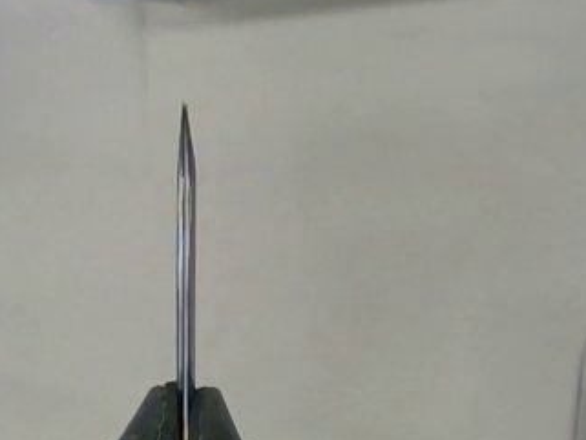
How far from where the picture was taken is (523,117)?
0.278m

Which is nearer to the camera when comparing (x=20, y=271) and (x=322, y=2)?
(x=322, y=2)

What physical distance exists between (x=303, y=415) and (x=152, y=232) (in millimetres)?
116

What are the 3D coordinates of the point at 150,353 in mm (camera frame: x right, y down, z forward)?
(-74, 69, 365)

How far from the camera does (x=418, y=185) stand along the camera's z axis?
297 millimetres

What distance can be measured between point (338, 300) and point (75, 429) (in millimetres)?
186

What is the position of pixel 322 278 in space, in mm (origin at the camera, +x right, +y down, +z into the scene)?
(12, 26, 319)

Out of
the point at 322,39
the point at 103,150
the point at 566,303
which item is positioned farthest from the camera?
the point at 103,150

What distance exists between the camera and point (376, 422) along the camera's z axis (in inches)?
12.57

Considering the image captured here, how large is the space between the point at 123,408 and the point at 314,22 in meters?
0.221

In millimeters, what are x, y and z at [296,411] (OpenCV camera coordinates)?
(2, 91, 335)

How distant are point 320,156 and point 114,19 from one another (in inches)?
4.75

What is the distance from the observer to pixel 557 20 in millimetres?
270

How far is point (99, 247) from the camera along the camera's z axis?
0.366m

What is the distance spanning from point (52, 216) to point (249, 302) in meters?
0.123

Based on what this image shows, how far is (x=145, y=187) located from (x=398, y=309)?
0.136 metres

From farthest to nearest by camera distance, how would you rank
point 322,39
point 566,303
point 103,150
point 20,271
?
1. point 20,271
2. point 103,150
3. point 322,39
4. point 566,303

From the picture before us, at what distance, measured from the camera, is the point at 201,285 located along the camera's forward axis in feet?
1.133

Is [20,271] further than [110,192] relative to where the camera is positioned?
Yes

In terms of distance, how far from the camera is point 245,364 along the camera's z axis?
1.123 feet

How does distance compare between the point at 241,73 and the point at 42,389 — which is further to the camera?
the point at 42,389

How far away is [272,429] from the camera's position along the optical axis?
1.121 ft

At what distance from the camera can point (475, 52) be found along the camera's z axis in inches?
11.10
